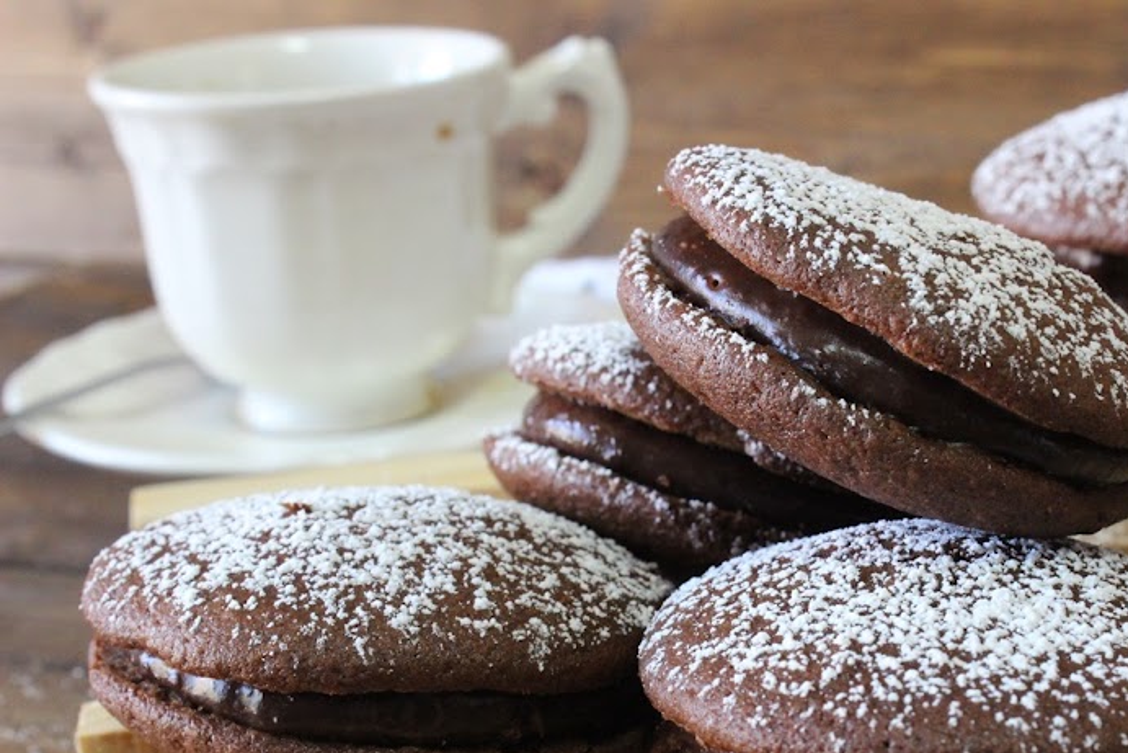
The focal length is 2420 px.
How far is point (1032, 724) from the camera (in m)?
0.26
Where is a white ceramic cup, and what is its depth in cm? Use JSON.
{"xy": [343, 203], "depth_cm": 43.5}
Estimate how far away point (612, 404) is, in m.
0.32
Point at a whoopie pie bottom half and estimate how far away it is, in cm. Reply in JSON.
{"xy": [963, 726], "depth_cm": 26.2}
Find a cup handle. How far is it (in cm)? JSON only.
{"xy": [591, 169], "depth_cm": 49.9}
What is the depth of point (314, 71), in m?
0.48
